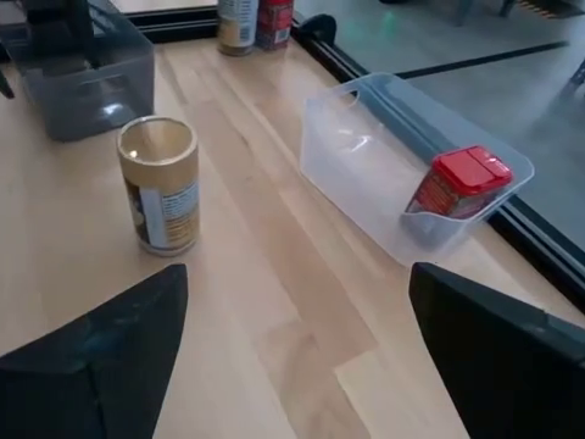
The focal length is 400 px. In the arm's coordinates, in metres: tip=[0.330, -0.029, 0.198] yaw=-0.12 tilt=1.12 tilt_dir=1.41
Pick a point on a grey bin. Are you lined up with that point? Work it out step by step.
Grey bin: at (104, 89)
Where the gripper would land if lowered straight down: below the picture
Gap right in the picture ≈ -0.167 m
Gap up in the picture ≈ 0.327 m
Picture right, in the arm's axes = (cos(yaw), sin(yaw)) = (cos(-0.12), sin(-0.12)) = (0.993, -0.120)
Picture up, in the arm's axes = (-sin(yaw), cos(yaw)) = (0.120, 0.993)
Move = gap right × picture right + gap up × picture up = -0.167 × (0.993, -0.120) + 0.327 × (0.120, 0.993) = (-0.127, 0.345) m
New position = tip + move = (0.330, -0.029) + (-0.127, 0.345) = (0.203, 0.316) m
Distance to move = √((-0.127)² + 0.345²) = 0.368 m
Lined up (within 0.02 m)? 0.368 ≥ 0.02, so no
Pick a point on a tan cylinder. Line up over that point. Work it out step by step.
Tan cylinder: at (157, 139)
Where the gripper would land if lowered straight down: below the picture
Gap right in the picture ≈ -0.082 m
Gap up in the picture ≈ 0.189 m
Picture right, in the arm's axes = (cos(yaw), sin(yaw)) = (cos(-0.12), sin(-0.12)) = (0.993, -0.120)
Picture up, in the arm's axes = (-sin(yaw), cos(yaw)) = (0.120, 0.993)
Move = gap right × picture right + gap up × picture up = -0.082 × (0.993, -0.120) + 0.189 × (0.120, 0.993) = (-0.059, 0.198) m
New position = tip + move = (0.330, -0.029) + (-0.059, 0.198) = (0.271, 0.169) m
Distance to move = √((-0.059)² + 0.198²) = 0.207 m
Lined up before moving (within 0.02 m)? 0.207 ≥ 0.02, so no
